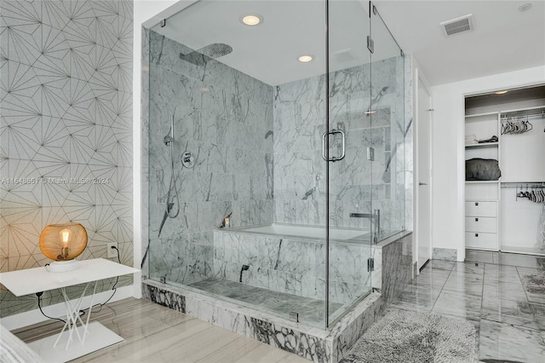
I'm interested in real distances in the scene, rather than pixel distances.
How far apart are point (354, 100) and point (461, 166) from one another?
2.70 m

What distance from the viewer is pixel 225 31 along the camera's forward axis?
2.54m

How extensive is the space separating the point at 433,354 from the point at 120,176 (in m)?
2.35

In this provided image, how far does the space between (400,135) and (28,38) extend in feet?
9.93

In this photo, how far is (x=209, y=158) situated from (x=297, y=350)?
5.52 feet

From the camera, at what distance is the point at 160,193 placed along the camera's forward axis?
2627 millimetres

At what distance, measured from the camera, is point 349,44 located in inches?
82.1

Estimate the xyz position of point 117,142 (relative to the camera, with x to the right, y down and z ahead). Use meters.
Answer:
(-1.18, -0.29, 2.49)

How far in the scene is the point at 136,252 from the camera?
2.55 metres

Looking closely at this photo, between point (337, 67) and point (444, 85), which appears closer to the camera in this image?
point (337, 67)

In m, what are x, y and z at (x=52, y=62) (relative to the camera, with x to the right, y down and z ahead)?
(-1.43, -0.77, 2.12)

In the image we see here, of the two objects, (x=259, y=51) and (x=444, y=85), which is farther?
(x=444, y=85)

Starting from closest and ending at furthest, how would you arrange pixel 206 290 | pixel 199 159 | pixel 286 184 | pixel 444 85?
pixel 206 290, pixel 199 159, pixel 286 184, pixel 444 85

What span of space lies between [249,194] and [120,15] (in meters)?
1.83

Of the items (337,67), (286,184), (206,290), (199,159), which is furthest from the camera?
(286,184)

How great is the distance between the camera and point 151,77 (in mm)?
2627

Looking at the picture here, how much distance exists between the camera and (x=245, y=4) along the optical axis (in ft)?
7.79

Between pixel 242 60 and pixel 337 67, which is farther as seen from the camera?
pixel 242 60

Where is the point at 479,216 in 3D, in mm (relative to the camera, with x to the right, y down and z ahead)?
(2962, 507, 4684)

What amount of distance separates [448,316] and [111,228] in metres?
2.46

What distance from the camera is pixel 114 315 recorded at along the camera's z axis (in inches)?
84.6

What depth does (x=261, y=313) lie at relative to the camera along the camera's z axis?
1.87 m

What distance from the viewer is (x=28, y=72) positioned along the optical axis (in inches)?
79.3
